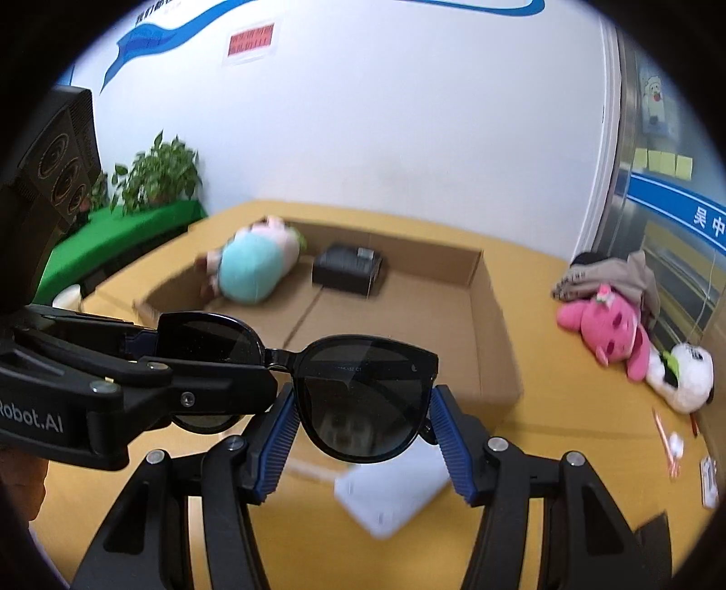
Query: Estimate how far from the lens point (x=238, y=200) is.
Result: Maybe 107.1 centimeters.
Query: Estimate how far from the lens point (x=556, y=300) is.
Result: Maybe 55.6 centimeters.
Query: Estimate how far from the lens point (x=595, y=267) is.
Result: Maybe 47.4 centimeters.
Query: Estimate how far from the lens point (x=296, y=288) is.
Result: Maybe 46.0 centimeters.
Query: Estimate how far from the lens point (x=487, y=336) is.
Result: Maybe 34.4 centimeters.
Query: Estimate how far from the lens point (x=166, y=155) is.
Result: Maybe 86.8 centimeters.
